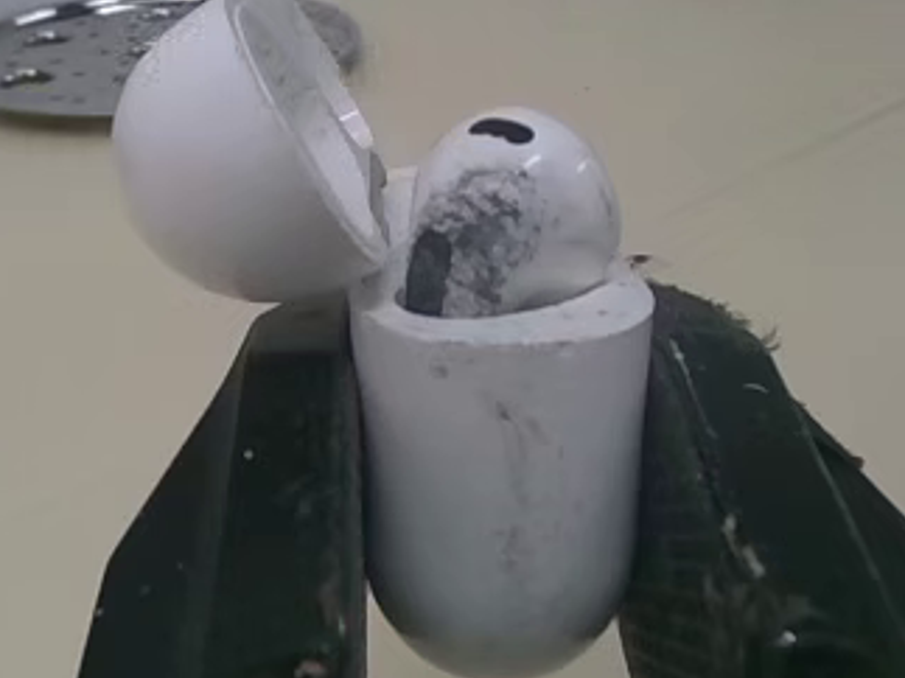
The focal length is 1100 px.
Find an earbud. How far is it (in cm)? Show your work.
Position in the image: (516, 208)
Endpoints: (412, 205), (621, 229)
Apparent size = √((621 - 412)² + (229 - 205)²) = 210 px
Real size ≈ 1.5 cm
Depth = focal length · real size / apparent size = 1100 · 1.5 / 210 = 7.9 cm
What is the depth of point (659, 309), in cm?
8.0
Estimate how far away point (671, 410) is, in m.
0.072
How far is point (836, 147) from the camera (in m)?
0.480
